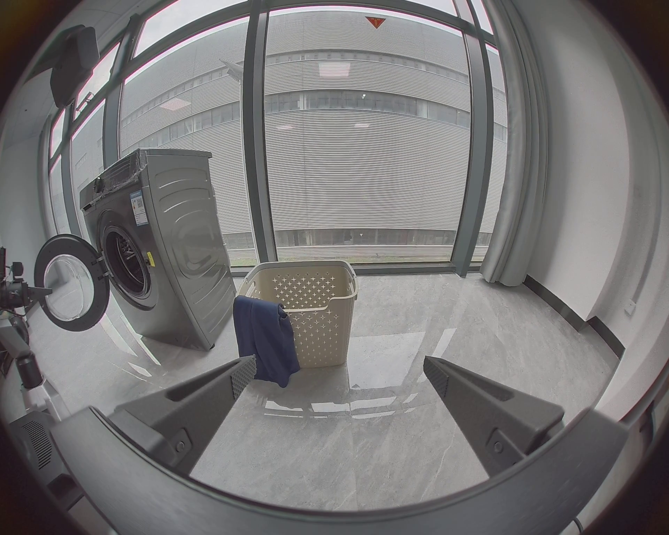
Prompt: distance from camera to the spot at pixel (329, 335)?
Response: 57.1 cm

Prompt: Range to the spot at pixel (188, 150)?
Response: 50.9 cm

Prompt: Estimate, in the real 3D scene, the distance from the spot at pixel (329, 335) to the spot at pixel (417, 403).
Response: 40.5 cm

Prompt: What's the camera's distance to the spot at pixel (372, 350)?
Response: 73.7 cm

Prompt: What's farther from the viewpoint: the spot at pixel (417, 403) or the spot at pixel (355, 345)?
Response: The spot at pixel (355, 345)

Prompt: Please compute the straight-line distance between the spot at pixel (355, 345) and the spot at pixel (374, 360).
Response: 10.9 cm

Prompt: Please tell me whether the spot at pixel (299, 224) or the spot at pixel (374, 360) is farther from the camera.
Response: The spot at pixel (299, 224)

